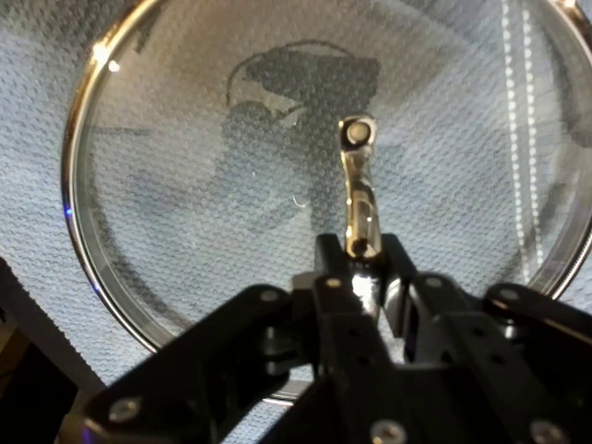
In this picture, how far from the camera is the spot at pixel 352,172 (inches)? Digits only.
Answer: 6.6
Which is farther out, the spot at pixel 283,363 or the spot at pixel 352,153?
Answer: spot at pixel 352,153
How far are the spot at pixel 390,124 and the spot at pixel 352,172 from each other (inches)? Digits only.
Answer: 3.1
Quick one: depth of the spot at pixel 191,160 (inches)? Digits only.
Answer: 9.2
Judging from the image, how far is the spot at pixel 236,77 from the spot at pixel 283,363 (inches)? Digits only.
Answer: 5.6
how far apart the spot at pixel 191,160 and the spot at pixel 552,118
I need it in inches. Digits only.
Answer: 7.3
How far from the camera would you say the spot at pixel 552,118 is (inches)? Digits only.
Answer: 9.2
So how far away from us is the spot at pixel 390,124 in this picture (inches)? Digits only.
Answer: 9.2
